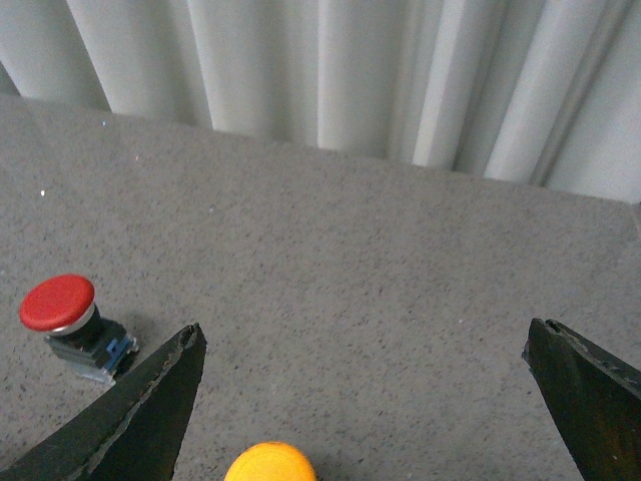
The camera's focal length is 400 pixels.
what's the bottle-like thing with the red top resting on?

The grey speckled surface

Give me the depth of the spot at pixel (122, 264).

13.6 inches

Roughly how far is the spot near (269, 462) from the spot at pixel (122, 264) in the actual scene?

9.7 inches

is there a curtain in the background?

Yes, a light grey one

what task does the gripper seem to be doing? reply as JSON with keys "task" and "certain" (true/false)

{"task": "moving in to pick up the round orange object", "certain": false}

